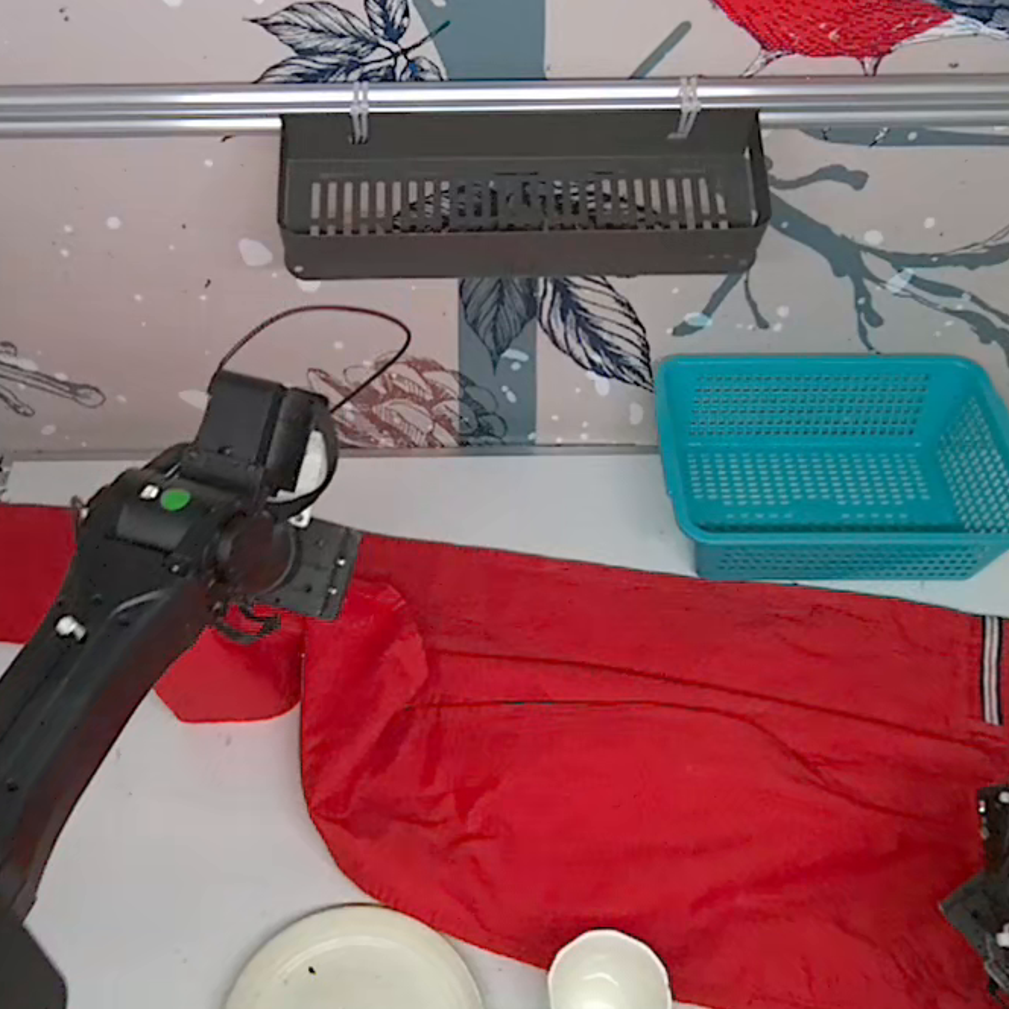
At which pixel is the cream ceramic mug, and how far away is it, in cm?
(611, 993), 81.7 cm
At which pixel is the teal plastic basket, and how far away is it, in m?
(888, 464), 1.240 m
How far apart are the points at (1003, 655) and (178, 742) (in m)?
0.782
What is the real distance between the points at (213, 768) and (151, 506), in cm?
48.8
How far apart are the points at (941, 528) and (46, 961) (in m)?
0.996
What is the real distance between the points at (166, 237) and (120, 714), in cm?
69.9
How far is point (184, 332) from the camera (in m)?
1.185
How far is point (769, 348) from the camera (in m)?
1.197
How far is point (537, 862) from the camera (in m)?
0.921
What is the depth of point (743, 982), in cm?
85.2
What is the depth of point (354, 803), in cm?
95.0
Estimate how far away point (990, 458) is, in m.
1.128
